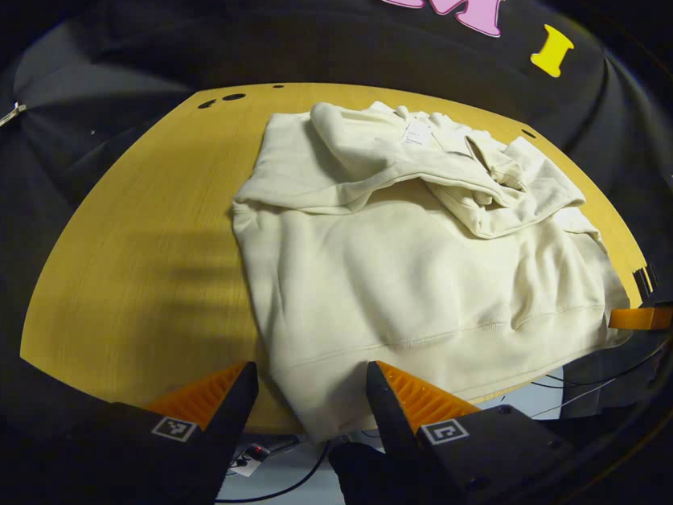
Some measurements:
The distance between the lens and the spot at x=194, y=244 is 0.201 meters.
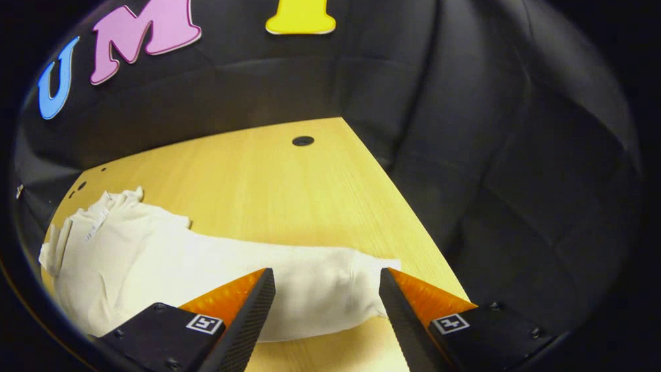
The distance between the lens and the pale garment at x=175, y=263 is 0.216 meters.
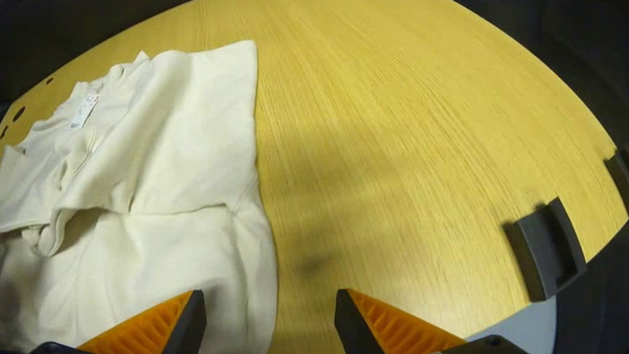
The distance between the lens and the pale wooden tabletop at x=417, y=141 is 0.243 meters.
